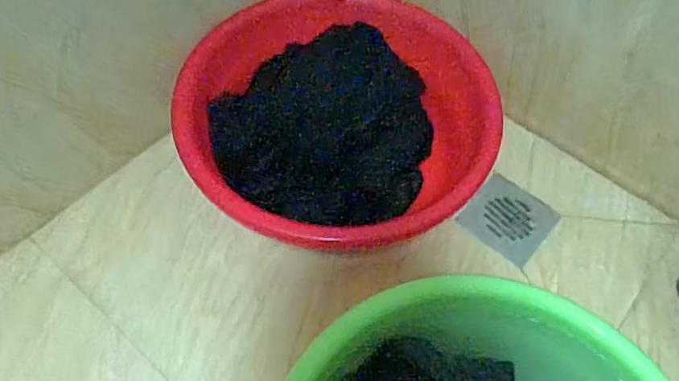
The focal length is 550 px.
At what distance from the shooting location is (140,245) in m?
0.655

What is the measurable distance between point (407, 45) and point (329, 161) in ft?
0.575

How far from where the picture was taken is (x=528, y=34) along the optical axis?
0.691 m

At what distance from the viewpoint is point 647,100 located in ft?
2.072

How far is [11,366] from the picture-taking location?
57.0 cm

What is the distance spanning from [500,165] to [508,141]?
0.035 meters

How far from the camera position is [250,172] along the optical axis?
643 millimetres

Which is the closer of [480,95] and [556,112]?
[480,95]

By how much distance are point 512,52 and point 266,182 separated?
0.361 m

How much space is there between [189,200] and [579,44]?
19.82 inches

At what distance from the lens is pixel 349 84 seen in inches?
27.21

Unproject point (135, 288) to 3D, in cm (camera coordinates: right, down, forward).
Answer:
(-23.0, 11.1, 62.5)

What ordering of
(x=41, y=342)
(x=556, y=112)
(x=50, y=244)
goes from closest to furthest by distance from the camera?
(x=41, y=342)
(x=50, y=244)
(x=556, y=112)

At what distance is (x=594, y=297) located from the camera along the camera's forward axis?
0.648 meters

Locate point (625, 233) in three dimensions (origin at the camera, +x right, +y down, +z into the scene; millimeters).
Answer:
(358, 54, 695)

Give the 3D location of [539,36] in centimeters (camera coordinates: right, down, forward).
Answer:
(24.6, -19.0, 68.3)

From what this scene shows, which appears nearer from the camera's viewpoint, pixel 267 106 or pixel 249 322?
pixel 249 322

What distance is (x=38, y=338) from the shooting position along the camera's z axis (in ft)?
1.928

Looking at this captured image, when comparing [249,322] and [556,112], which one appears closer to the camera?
[249,322]

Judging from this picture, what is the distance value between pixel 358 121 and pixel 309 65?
9.2cm

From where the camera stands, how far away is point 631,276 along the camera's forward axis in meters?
0.665

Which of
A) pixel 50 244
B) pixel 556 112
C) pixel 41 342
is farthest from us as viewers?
pixel 556 112

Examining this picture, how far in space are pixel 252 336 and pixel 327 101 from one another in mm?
294
